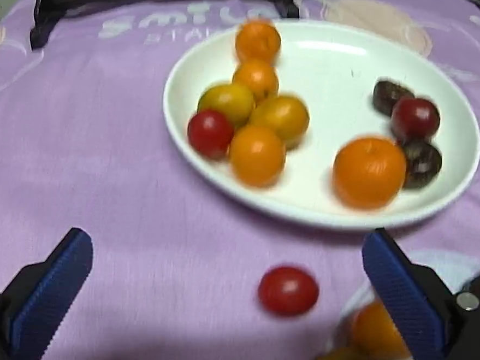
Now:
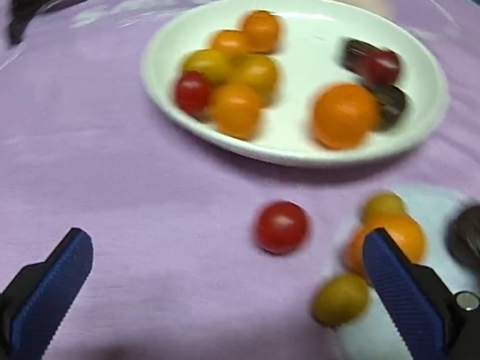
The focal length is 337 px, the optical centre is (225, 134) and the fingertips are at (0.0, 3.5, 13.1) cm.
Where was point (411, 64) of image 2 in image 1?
[444, 113]
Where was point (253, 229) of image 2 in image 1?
[258, 291]
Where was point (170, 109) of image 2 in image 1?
[184, 147]
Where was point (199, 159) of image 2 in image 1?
[209, 205]
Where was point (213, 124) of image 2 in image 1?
[229, 169]
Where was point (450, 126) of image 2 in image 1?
[479, 183]
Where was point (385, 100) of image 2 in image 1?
[414, 154]
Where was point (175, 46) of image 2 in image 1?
[199, 72]
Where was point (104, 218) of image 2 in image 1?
[106, 254]
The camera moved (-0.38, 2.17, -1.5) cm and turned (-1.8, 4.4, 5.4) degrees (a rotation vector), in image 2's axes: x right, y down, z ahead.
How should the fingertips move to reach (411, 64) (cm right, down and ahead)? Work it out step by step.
Same point in image 1: (444, 113)
Lens distortion: too large to triangulate
Depth ≈ 28.1 cm
Right of the camera ≈ 17.7 cm
Down from the camera ≈ -6.6 cm
From the fingertips = (right, down, depth) − fingertips = (17.7, -6.6, 28.1) − (0.0, 3.5, 13.1) = (17.7, -10.1, 15.0) cm
Would closing now pinch that exact spot? no
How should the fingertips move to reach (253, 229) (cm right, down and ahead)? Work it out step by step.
Same point in image 1: (258, 291)
Lens distortion: too large to triangulate
Depth ≈ 18.7 cm
Right of the camera = (x − centre x) × depth ÷ focal length = (253 − 225) × 18.7 ÷ 337 = 1.6 cm
Down from the camera = (y − centre y) × depth ÷ focal length = (229 − 134) × 18.7 ÷ 337 = 5.3 cm
From the fingertips = (right, down, depth) − fingertips = (1.6, 5.3, 18.7) − (0.0, 3.5, 13.1) = (1.6, 1.8, 5.6) cm
Would closing now pinch that exact spot? no
